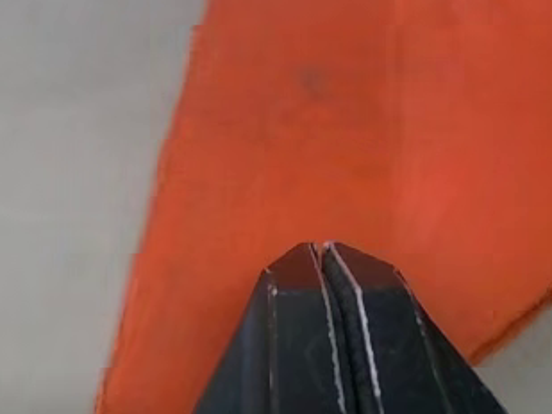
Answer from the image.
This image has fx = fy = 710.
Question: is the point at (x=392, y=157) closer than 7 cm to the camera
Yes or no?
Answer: no

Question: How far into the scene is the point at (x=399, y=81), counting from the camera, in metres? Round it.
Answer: Somewhere near 0.13 m.

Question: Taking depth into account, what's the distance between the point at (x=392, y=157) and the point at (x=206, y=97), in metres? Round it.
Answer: It's about 0.03 m.

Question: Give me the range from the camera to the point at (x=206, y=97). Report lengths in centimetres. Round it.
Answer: Depth: 13 cm.

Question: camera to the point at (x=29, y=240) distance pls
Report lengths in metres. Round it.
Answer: 0.11 m or so.

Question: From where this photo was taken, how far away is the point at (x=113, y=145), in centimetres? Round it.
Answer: The depth is 12 cm.

